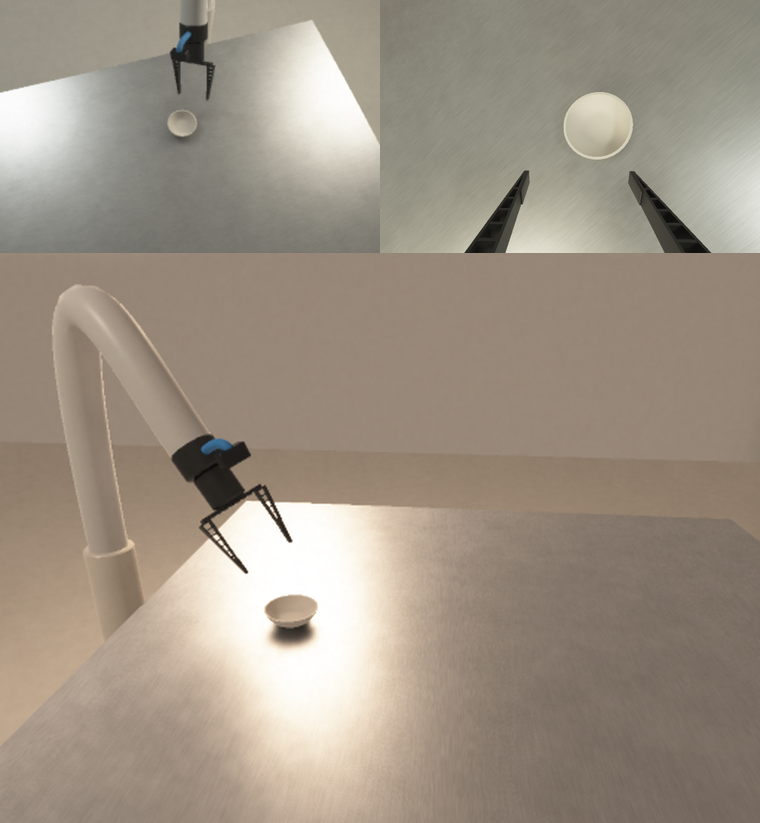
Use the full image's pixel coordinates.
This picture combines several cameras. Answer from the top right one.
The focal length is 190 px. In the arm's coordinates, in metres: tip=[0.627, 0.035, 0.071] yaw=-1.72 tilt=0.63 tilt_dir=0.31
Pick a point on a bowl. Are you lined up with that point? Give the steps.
Bowl: at (598, 125)
Going straight down, the gripper lands at: (595, 175)
Gap right in the image ≈ 0.007 m
Gap up in the image ≈ 0.063 m
Image right, in the arm's axes = (cos(yaw), sin(yaw)) = (cos(-1.72), sin(-1.72)) = (-0.149, -0.989)
Image up, in the arm's axes = (-sin(yaw), cos(yaw)) = (0.989, -0.149)
Move = gap right * image right + gap up * image up = 0.007 * (-0.149, -0.989) + 0.063 * (0.989, -0.149) = (0.061, -0.016) m
Goal = tip + move = (0.627, 0.035) + (0.061, -0.016) = (0.688, 0.019) m
Distance to move = sqrt(0.061^2 + (-0.016)^2) = 0.063 m
Lined up (within 0.02 m)? 0.063 >= 0.02, so no
